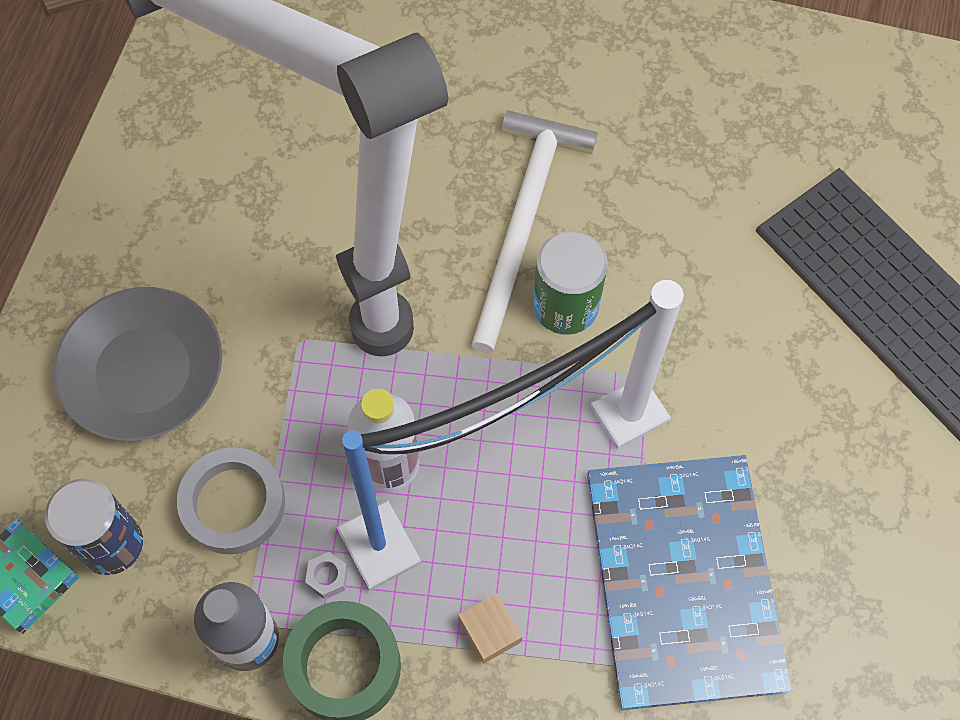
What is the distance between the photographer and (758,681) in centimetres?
125.5

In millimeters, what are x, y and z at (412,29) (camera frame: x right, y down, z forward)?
(-83, -408, 1586)

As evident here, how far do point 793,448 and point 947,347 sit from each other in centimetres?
20.8

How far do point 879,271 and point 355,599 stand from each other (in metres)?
0.681

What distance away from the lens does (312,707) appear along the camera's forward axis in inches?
47.69

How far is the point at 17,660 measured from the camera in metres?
2.138

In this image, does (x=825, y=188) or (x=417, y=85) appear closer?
(x=417, y=85)

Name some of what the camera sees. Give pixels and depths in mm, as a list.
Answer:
- can (94, 526): 1207 mm
- nut (320, 564): 1300 mm

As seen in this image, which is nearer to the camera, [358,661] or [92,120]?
[358,661]

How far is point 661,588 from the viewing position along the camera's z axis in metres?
1.292

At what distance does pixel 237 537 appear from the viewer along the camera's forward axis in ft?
4.269

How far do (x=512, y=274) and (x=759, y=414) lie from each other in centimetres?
31.0

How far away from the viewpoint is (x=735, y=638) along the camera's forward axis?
127.2 cm

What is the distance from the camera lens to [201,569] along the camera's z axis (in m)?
1.315

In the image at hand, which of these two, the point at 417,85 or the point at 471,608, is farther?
the point at 471,608

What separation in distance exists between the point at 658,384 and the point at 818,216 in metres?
0.278

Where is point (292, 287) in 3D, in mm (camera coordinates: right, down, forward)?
(-211, -82, 1444)

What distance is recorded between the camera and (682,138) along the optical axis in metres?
1.525
